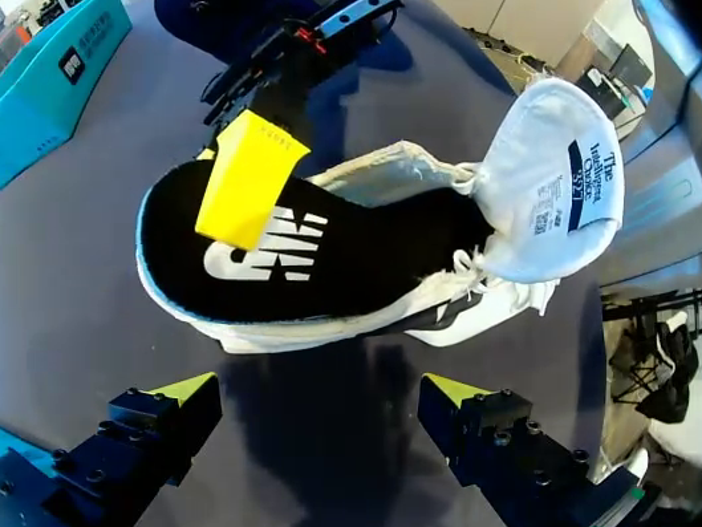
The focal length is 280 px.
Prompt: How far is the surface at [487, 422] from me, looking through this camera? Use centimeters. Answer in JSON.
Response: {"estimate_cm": 6.5}

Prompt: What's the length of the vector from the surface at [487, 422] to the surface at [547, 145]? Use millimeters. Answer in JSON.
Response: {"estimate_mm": 99}

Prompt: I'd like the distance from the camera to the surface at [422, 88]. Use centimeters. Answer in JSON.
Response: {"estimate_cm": 27.6}

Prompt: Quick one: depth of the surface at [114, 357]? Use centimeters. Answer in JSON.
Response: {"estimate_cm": 16.4}

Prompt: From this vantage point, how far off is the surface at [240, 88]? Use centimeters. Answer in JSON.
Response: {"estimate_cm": 11.1}

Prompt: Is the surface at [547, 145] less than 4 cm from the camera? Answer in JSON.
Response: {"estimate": false}

